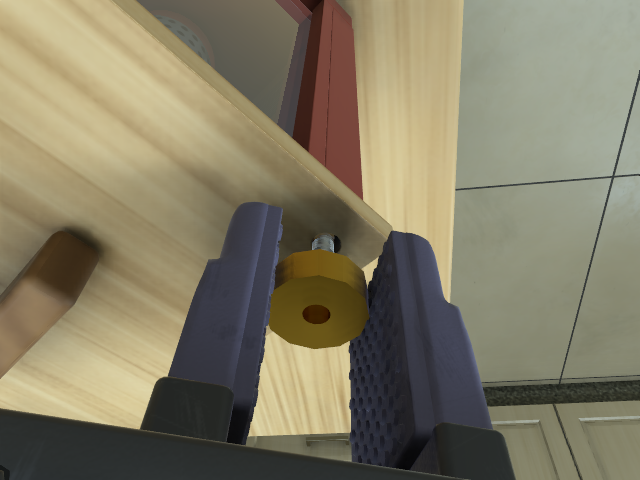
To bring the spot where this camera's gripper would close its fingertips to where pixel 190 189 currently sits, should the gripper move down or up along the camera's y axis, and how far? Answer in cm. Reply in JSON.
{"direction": "up", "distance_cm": 2.2}

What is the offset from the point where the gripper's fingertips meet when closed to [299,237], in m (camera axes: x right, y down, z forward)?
(-0.006, -0.010, 0.012)

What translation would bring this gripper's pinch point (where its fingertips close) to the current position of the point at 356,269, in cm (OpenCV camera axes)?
(0.9, -0.2, -0.7)

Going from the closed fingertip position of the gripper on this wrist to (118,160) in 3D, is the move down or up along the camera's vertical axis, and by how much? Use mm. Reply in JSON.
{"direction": "up", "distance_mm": 29}

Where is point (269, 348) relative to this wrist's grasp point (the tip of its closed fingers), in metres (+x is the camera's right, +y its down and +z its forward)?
(-0.050, 0.097, 0.383)

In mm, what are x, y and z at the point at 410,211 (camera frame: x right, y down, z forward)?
(71, -22, 408)

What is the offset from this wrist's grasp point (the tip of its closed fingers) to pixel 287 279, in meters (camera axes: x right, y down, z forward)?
(-0.007, 0.000, -0.014)

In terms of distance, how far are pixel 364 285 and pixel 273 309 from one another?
22 millimetres

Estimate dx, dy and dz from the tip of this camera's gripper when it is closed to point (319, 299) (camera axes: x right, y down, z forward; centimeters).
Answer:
(0.0, 0.4, -1.1)

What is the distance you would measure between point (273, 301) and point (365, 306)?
0.021 metres

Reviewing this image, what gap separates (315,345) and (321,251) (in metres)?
0.025

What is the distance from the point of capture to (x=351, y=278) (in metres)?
0.119

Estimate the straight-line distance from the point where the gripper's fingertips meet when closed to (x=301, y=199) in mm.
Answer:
21

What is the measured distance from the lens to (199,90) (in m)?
0.118

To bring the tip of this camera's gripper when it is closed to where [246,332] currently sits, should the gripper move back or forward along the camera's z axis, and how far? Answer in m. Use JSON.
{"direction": "back", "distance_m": 0.044}

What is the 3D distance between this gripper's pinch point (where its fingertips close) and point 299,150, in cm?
3.2

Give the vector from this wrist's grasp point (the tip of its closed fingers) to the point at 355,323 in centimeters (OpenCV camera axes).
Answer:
(0.9, 1.1, -0.7)

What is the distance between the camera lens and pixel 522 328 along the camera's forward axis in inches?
65.58

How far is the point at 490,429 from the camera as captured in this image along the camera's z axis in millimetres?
81

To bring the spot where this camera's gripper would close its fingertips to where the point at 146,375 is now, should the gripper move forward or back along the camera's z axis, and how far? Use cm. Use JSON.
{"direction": "forward", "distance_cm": 5.2}
